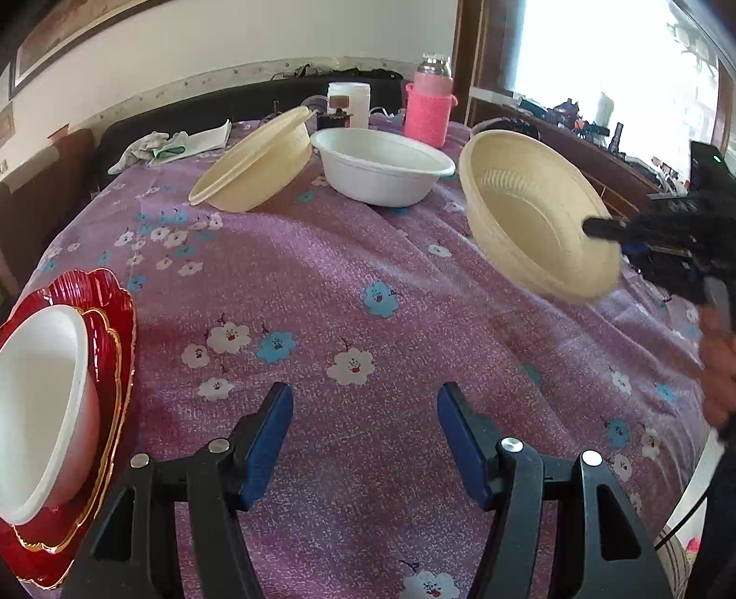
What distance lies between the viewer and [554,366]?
15.7 centimetres

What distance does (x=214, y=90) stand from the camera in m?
1.152

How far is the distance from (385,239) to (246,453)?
189 millimetres

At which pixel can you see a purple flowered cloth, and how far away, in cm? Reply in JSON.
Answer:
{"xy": [367, 286], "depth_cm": 19.2}

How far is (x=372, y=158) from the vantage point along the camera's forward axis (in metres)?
0.323

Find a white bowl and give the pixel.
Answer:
(32, 409)

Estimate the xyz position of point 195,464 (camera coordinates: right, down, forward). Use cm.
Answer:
(-4.8, 4.5, 6.0)

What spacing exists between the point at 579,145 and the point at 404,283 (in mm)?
1112

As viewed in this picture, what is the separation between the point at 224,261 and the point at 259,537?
0.635ft

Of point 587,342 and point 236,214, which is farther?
point 236,214

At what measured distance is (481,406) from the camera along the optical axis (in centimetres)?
13.5

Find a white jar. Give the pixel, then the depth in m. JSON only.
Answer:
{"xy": [359, 105], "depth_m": 0.472}

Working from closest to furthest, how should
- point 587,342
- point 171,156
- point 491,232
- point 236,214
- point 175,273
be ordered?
point 491,232, point 587,342, point 175,273, point 236,214, point 171,156

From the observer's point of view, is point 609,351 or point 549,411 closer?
point 549,411

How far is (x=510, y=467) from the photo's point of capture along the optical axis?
0.203 feet

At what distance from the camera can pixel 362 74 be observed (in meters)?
1.324

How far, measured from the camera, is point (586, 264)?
18.0 centimetres

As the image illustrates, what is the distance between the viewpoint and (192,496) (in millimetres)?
48

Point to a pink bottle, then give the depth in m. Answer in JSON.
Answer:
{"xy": [428, 110], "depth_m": 0.424}

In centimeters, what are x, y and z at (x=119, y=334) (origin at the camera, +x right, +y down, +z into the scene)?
(-13.4, 1.7, 11.2)
